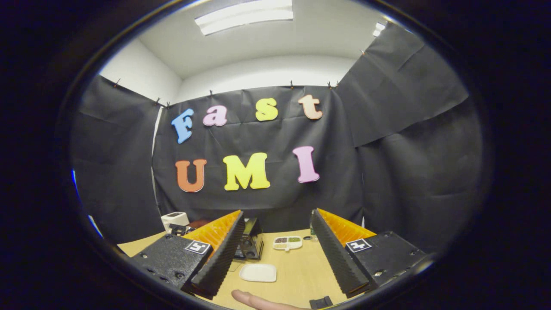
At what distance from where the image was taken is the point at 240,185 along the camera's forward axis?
98.6 cm

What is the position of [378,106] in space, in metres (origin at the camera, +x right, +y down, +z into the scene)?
(0.704, -0.402, 0.676)

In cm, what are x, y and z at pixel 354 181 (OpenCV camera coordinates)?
(62.6, 21.9, 95.3)

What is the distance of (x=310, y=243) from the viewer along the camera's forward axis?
0.595 meters

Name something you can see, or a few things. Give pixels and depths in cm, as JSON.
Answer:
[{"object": "oven", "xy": [249, 243], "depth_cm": 44.5}, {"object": "small divided dish", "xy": [287, 243], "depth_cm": 62.6}]

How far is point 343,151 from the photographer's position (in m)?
1.024

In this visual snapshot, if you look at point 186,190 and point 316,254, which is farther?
point 186,190

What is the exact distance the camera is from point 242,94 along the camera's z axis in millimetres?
1138

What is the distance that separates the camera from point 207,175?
987 mm

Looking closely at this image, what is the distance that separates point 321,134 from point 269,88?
69.9 centimetres

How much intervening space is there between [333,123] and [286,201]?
0.828 m

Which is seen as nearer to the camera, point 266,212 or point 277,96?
point 266,212

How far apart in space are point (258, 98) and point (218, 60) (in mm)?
1481

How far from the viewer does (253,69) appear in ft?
5.051

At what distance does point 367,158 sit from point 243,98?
1.199 metres

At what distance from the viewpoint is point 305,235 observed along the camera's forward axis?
716 millimetres

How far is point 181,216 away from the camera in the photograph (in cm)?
71.6

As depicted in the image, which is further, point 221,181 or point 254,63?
point 254,63
